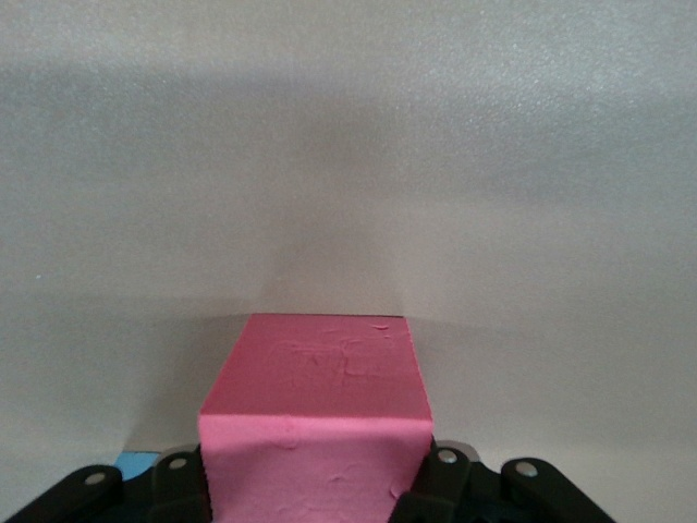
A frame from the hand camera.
Length of the straight line joining the point at (x=517, y=484) and the pink block near (x=310, y=414)? (in inches) A rough figure will do. Spell it out.
Two inches.
what's the real distance the point at (x=337, y=315) to the point at (x=242, y=130)
(in inches) A rough figure will do. Spell it out.
Three inches.
Am I right that the point at (x=347, y=243) is closer to the camera than the pink block near (x=310, y=414), or not? (yes/no)
No.
Give the depth of the point at (x=578, y=31) relative to the camera. (in inches) A rough figure will do. Spell it out.
Five inches.
The point at (x=242, y=130) vs the point at (x=517, y=484), which is nearer the lens?
The point at (x=517, y=484).
Let me check the distance from the point at (x=188, y=186) to the point at (x=363, y=150). (in inches) A rough figure will do. Spell it out.
Two inches.
please estimate depth for the point at (x=337, y=315)
(in inches) A rough figure will do. Spell it out.
Six inches.
